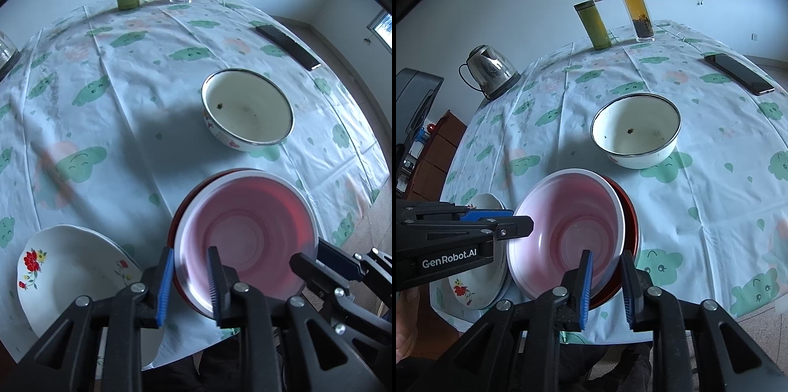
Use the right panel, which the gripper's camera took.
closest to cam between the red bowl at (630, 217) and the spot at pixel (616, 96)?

the red bowl at (630, 217)

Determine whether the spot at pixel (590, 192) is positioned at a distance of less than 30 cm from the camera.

yes

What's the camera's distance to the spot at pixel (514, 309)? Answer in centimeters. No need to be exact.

7 cm

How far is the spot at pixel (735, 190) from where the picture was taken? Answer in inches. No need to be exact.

6 in

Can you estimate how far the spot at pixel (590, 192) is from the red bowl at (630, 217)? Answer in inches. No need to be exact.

2 in

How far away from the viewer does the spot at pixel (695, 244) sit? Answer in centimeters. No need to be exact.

16 cm

